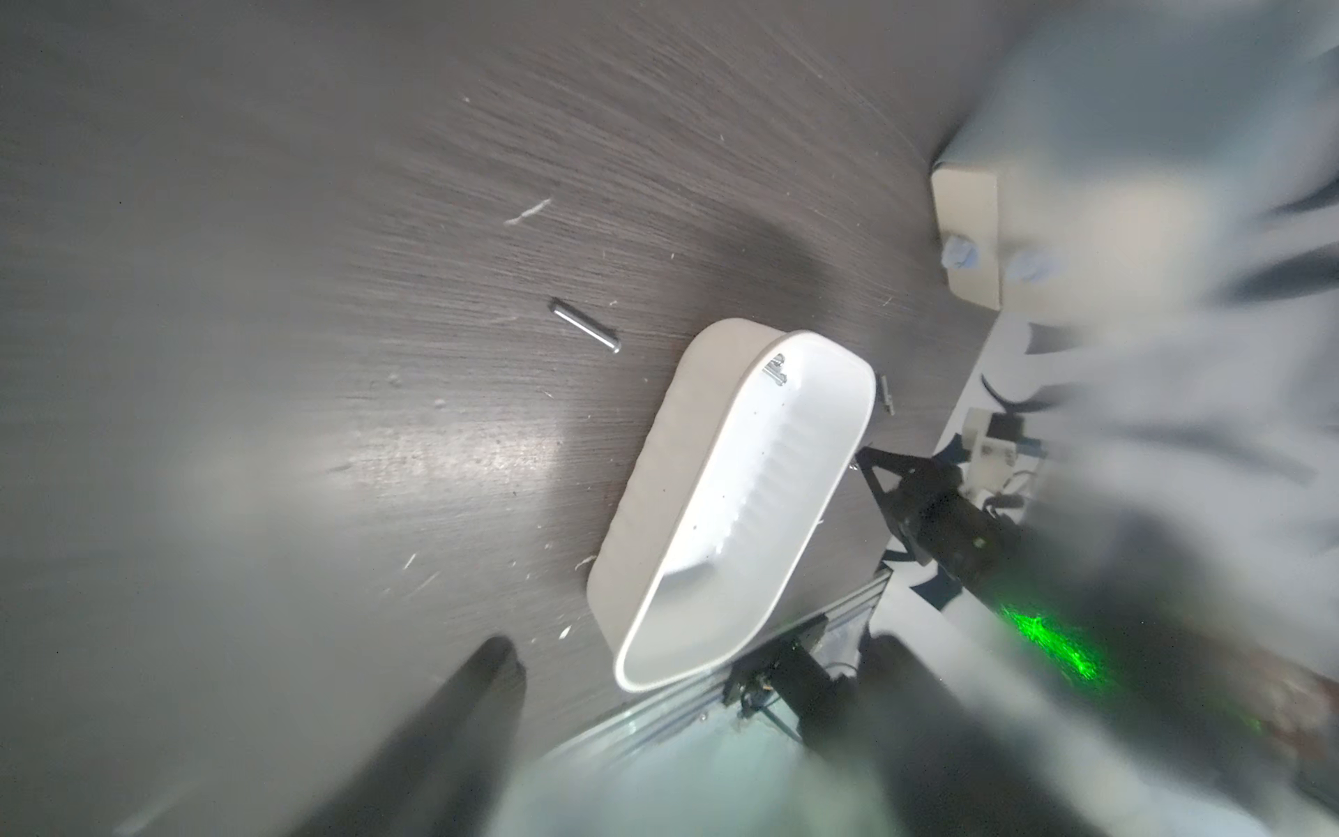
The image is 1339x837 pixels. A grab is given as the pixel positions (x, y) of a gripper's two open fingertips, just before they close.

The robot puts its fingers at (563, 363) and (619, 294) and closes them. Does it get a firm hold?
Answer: Yes

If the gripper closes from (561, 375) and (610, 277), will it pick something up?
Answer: Yes

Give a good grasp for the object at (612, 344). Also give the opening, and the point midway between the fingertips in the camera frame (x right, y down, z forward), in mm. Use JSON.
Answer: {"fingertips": [[571, 351], [599, 302]], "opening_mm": 27, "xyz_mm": [-46, -39, 240]}

